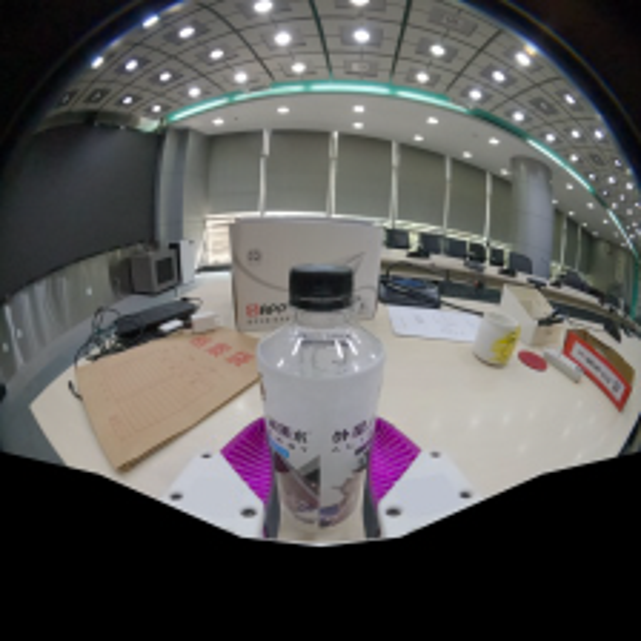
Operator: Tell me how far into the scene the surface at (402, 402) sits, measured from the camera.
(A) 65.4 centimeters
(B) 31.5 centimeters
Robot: (B) 31.5 centimeters
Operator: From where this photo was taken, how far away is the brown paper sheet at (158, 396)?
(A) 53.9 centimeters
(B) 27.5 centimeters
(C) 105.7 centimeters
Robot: (B) 27.5 centimeters
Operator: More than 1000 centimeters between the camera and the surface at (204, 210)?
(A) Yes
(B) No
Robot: (B) No
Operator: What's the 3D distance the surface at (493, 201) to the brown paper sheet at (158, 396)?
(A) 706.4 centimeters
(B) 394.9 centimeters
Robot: (A) 706.4 centimeters
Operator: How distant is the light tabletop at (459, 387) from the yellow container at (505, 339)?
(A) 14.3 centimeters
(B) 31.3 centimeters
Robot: (A) 14.3 centimeters
